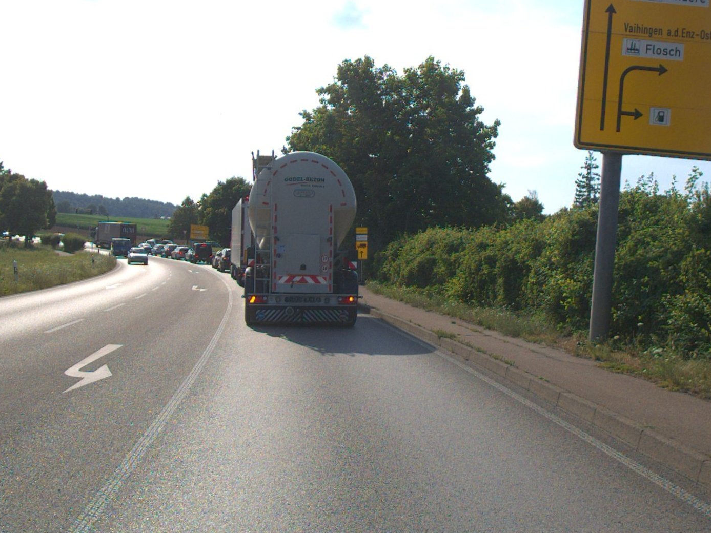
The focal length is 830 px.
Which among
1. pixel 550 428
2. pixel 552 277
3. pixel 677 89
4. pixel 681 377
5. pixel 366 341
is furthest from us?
pixel 552 277

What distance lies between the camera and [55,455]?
6294 mm

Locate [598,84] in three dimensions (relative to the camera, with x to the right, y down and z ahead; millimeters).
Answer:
(3851, -2745, 13138)

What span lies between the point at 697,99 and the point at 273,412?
8958 millimetres

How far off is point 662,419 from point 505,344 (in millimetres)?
6453

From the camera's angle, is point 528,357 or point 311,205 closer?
point 528,357

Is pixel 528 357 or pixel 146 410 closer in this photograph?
pixel 146 410

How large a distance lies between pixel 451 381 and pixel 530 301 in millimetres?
8762

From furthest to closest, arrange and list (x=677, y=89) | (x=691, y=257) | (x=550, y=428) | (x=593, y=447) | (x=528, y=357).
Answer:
(x=677, y=89) > (x=528, y=357) > (x=691, y=257) > (x=550, y=428) > (x=593, y=447)

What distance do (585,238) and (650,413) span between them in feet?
27.8

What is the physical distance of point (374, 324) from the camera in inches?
764

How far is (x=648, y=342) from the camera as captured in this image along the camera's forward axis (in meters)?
11.5

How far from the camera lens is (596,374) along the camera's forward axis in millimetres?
10351

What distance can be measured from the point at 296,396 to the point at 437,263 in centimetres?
1957

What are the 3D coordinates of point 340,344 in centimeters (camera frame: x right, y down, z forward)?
(-27, 132, 1479)

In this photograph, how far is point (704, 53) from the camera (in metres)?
13.2

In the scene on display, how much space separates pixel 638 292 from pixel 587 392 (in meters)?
4.52

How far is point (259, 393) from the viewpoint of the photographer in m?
9.23

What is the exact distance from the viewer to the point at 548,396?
936 cm

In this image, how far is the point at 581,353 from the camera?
12559mm

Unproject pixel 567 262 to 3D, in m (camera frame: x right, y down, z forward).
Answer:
(4.08, -0.08, 16.04)

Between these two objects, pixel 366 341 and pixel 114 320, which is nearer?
pixel 366 341

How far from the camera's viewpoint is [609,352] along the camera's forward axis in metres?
11.5
